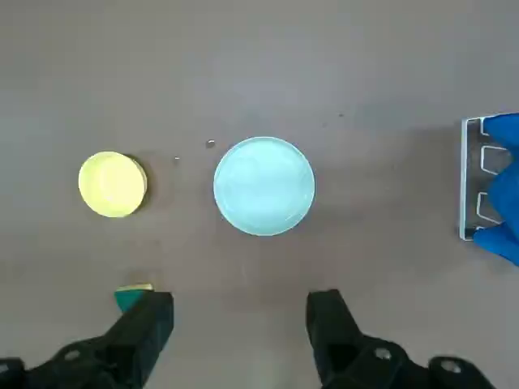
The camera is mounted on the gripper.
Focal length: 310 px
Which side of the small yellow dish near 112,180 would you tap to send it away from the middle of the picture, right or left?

right

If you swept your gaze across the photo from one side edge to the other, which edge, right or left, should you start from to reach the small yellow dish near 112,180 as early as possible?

left

